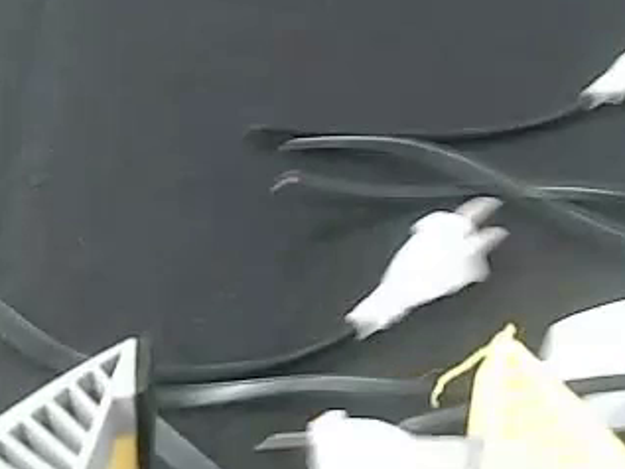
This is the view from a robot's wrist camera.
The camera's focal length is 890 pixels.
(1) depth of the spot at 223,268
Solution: Approx. 29.2 cm.
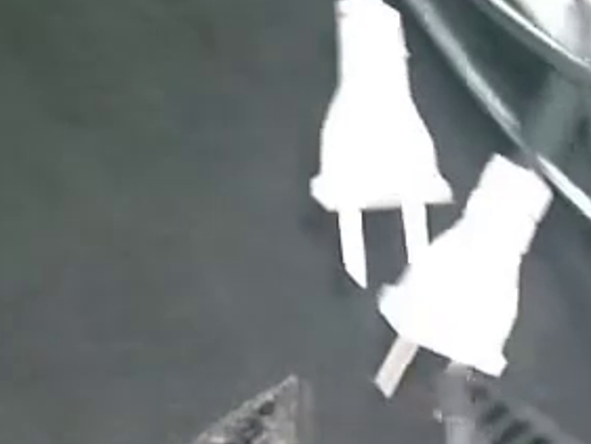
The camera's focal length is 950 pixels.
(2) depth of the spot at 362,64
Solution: Approx. 19.2 cm.
